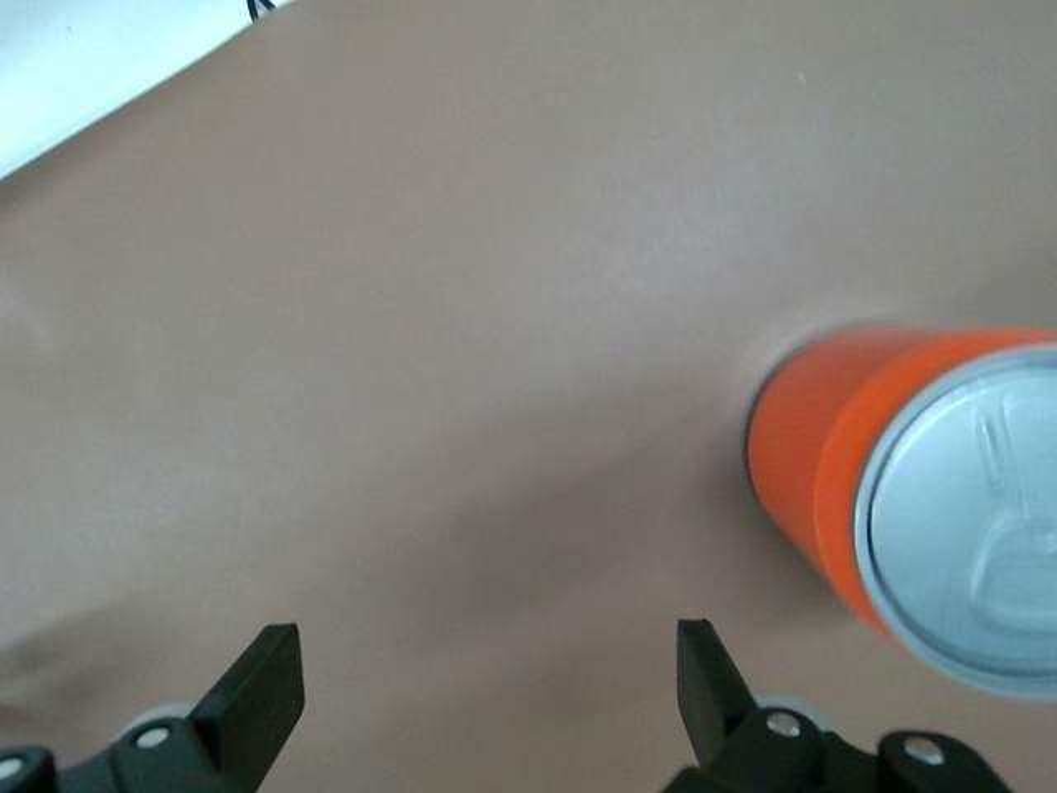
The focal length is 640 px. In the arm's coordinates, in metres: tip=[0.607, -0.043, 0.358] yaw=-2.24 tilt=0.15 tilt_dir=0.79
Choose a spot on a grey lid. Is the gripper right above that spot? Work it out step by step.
Grey lid: pixel (955, 504)
Where the gripper would land: (582, 428)
Gap right in the picture ≈ 0.189 m
Gap up in the picture ≈ -0.005 m
Picture right, in the arm's axes = (cos(yaw), sin(yaw)) = (cos(-2.24), sin(-2.24)) = (-0.620, -0.784)
Picture up, in the arm's axes = (-sin(yaw), cos(yaw)) = (0.784, -0.620)
Move = gap right × picture right + gap up × picture up = 0.189 × (-0.620, -0.784) + (-0.005) × (0.784, -0.620) = (-0.121, -0.145) m
New position = tip + move = (0.607, -0.043) + (-0.121, -0.145) = (0.486, -0.188) m
Length of the move = √((-0.121)² + (-0.145)²) = 0.189 m
Lined up (within 0.02 m)? 0.189 ≥ 0.02, so no
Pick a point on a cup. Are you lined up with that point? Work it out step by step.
Cup: pixel (904, 441)
Where the gripper would land: (582, 428)
Gap right in the picture ≈ 0.164 m
Gap up in the picture ≈ 0.024 m (measured parallel to the ground, though from here the point appears below the landing spot)
Picture right, in the arm's axes = (cos(yaw), sin(yaw)) = (cos(-2.24), sin(-2.24)) = (-0.620, -0.784)
Picture up, in the arm's axes = (-sin(yaw), cos(yaw)) = (0.784, -0.620)
Move = gap right × picture right + gap up × picture up = 0.164 × (-0.620, -0.784) + 0.024 × (0.784, -0.620) = (-0.083, -0.143) m
New position = tip + move = (0.607, -0.043) + (-0.083, -0.143) = (0.524, -0.186) m
Length of the move = √((-0.083)² + (-0.143)²) = 0.165 m
Lined up (within 0.02 m)? 0.165 ≥ 0.02, so no
